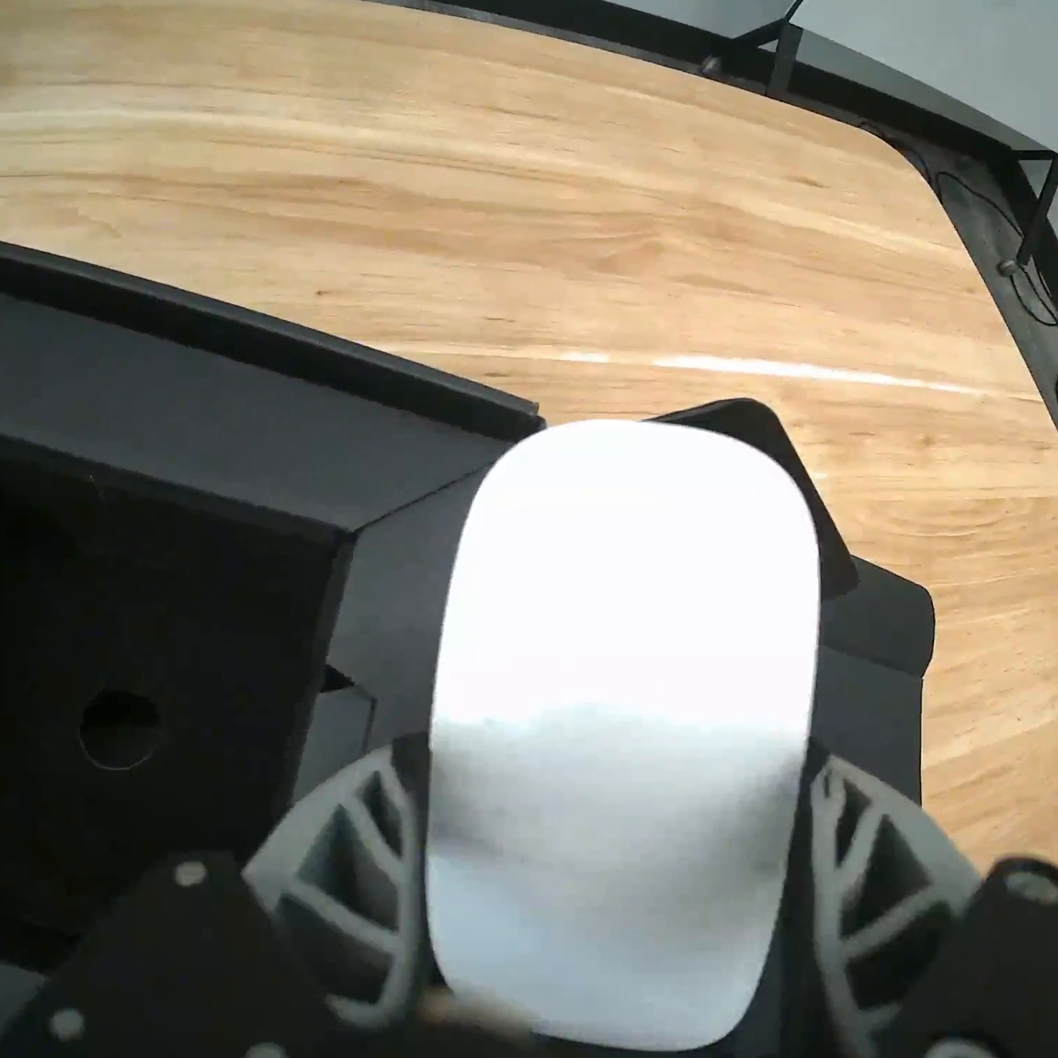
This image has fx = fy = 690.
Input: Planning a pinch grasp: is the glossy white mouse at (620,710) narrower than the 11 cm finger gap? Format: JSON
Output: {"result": true}
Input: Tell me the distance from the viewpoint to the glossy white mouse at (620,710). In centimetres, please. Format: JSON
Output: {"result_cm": 9.9}
